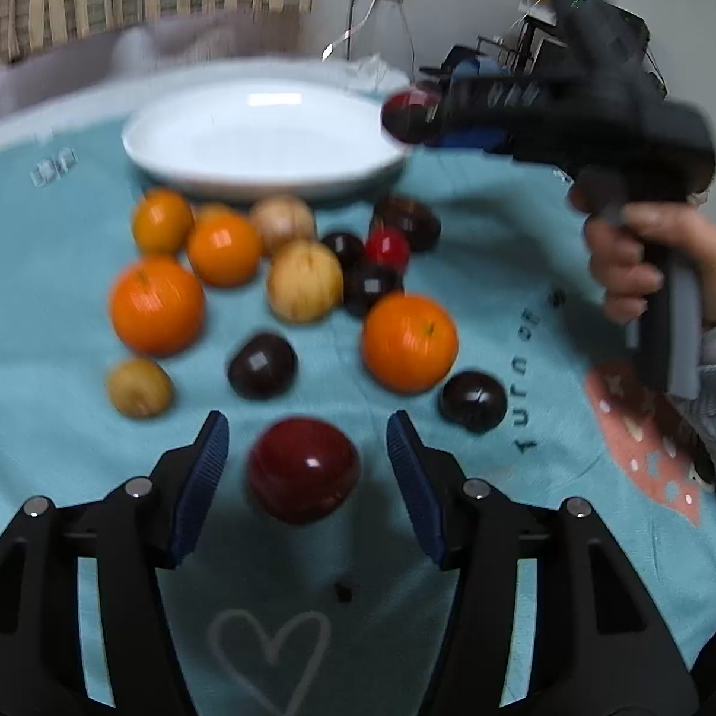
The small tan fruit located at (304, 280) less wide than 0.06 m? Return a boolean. True
